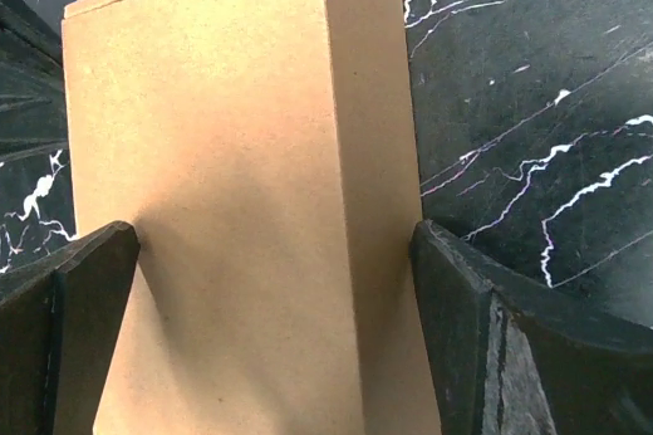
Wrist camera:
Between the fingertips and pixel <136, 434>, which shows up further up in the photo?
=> the fingertips
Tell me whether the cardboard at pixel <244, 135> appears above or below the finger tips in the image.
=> above
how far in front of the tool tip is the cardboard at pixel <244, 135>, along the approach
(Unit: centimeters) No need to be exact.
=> 1
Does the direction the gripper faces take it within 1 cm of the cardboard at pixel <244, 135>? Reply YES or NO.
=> NO
